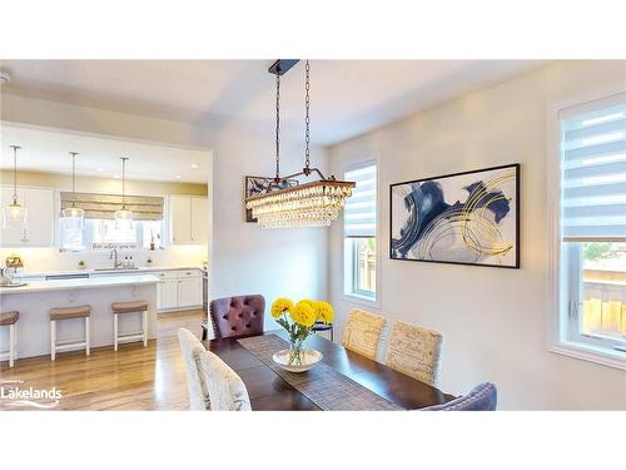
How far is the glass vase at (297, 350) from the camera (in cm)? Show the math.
Edge pixels: (298, 338), (297, 365)
Actual span ≈ 15.9 cm
Span in the image = √((298 − 297)² + (365 − 338)²) = 27 px
Focal length ≈ 330 px
Distance = focal length × actual span ÷ span in the image = 330 × 15.9 ÷ 27 = 194.3 cm
